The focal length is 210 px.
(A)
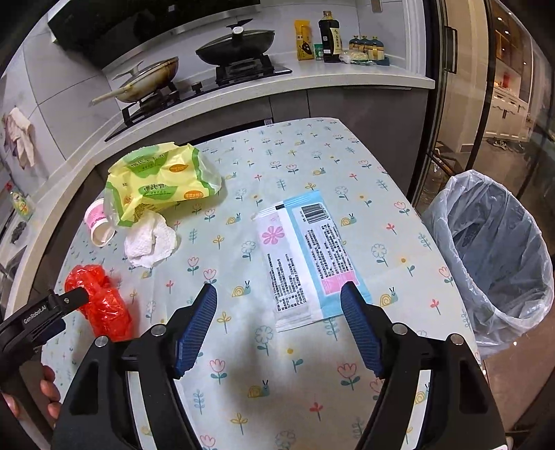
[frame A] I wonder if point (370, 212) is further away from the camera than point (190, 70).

nope

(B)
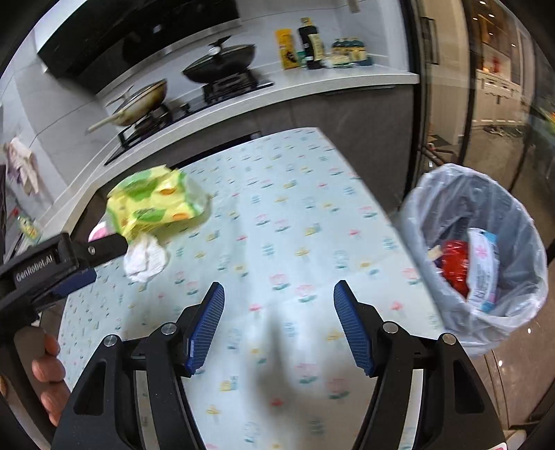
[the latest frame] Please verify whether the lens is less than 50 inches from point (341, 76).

yep

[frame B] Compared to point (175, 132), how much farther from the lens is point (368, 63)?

Roughly 4.1 inches farther from the camera.

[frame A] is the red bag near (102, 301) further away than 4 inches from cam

yep

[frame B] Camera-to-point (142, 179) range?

I'd say 11.3 inches.

